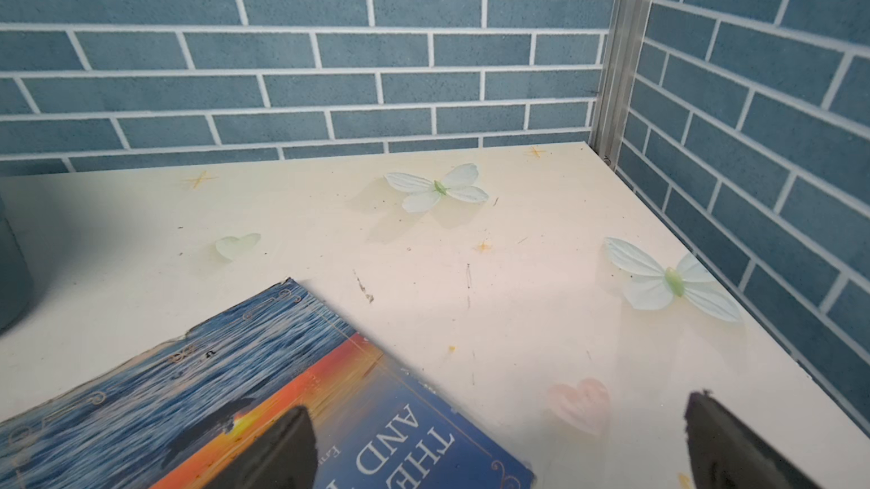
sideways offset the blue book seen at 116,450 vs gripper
Left: 17.9 centimetres.
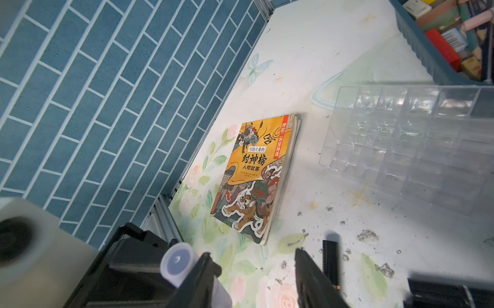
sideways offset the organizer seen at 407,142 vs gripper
Right: 20.6 centimetres.
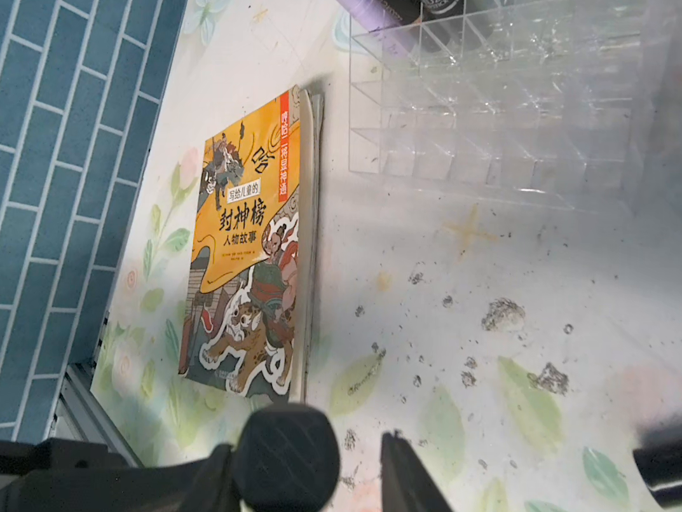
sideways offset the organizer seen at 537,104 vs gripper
Right: 13.0 centimetres.
